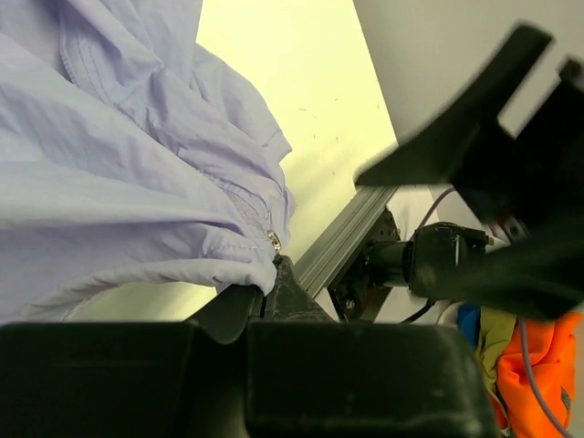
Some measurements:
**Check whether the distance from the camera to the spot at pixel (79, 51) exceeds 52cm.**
No.

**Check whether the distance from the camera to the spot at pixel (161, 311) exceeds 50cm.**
No.

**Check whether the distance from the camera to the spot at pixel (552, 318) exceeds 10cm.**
Yes.

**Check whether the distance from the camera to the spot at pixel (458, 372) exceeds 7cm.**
No.

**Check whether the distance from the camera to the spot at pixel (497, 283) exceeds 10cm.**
Yes.

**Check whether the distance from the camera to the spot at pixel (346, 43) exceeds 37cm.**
Yes.

